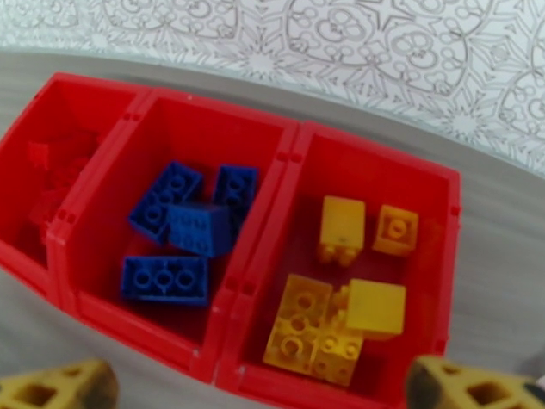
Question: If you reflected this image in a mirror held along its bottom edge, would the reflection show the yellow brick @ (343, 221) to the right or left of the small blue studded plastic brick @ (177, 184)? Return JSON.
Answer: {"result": "right"}

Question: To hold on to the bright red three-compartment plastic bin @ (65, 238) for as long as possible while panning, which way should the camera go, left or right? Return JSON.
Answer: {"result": "left"}

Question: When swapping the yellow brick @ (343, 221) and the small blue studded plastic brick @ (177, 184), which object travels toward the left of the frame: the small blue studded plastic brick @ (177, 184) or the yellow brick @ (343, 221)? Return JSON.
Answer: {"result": "the yellow brick"}

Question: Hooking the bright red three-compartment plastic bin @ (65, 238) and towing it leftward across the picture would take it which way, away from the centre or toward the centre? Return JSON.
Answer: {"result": "away from the centre"}

